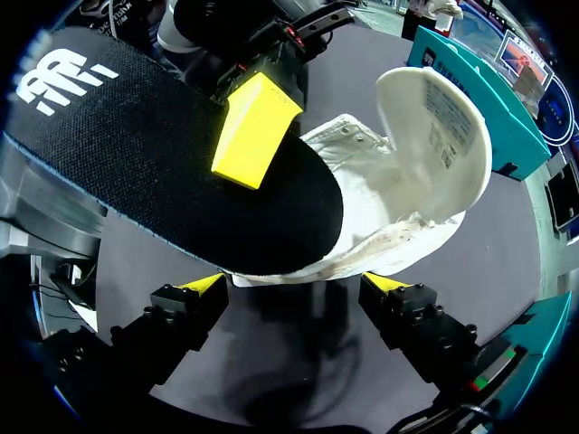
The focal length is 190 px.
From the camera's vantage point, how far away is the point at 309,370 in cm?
14.6

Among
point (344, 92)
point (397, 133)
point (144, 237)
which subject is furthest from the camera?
point (344, 92)

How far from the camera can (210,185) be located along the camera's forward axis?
6.4 centimetres

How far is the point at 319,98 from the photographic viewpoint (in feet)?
0.924

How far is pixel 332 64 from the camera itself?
1.088ft

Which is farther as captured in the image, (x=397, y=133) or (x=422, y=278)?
(x=422, y=278)

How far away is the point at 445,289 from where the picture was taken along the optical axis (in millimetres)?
166

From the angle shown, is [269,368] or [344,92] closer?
[269,368]

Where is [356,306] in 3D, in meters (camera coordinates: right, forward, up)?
(0.065, 0.171, -0.101)

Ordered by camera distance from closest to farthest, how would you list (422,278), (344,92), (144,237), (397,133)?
(397,133) < (422,278) < (144,237) < (344,92)

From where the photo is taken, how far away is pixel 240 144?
63 millimetres

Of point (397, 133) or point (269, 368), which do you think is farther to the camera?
point (269, 368)

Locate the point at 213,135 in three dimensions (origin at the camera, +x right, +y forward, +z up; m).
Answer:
(-0.031, 0.066, 0.028)

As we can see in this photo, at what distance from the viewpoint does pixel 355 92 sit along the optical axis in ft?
0.947

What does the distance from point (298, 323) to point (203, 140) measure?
0.591ft

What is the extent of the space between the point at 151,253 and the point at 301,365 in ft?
0.740

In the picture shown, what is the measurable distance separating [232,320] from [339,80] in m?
0.420

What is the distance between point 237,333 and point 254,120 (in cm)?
19.7

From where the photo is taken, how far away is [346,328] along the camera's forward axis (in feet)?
0.534

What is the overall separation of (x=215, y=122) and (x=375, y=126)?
0.263 metres

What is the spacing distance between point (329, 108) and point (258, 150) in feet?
0.834

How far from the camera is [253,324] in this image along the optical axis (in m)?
0.168

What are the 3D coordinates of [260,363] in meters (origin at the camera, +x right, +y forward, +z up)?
(-0.035, 0.150, -0.165)
